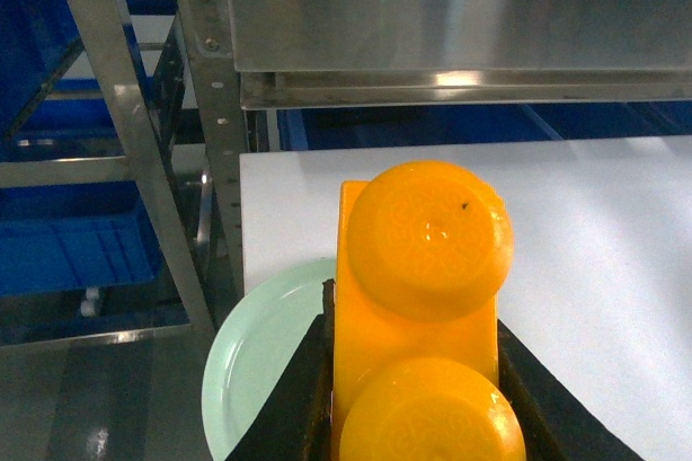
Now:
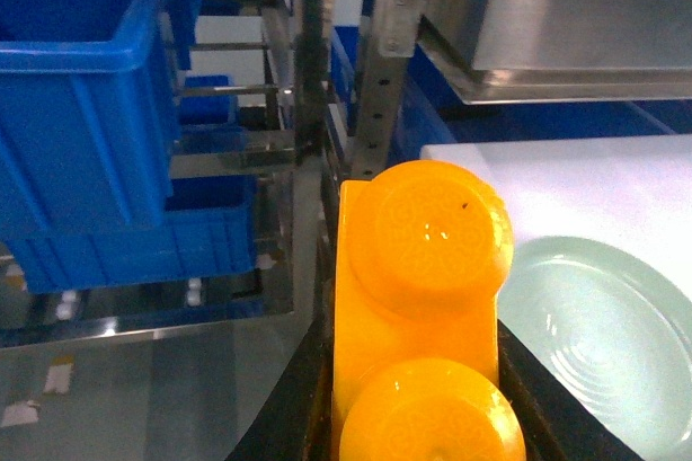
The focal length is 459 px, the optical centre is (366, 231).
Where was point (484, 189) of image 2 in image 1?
moved
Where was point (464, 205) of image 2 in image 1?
moved
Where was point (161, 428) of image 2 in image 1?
[66, 442]
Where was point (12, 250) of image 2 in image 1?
out of view
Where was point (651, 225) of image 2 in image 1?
hidden
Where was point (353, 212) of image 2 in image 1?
moved
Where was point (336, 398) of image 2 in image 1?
moved
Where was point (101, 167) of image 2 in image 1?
out of view
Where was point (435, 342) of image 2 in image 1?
moved
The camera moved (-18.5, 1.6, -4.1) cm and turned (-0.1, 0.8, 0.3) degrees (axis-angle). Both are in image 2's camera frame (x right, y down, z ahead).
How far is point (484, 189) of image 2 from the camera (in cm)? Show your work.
Same point in image 1: it moved, so can't triangulate
Depth by eye ≈ 7.6 cm
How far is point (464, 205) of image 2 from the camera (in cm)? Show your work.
Same point in image 1: it moved, so can't triangulate
Depth by eye ≈ 7.3 cm
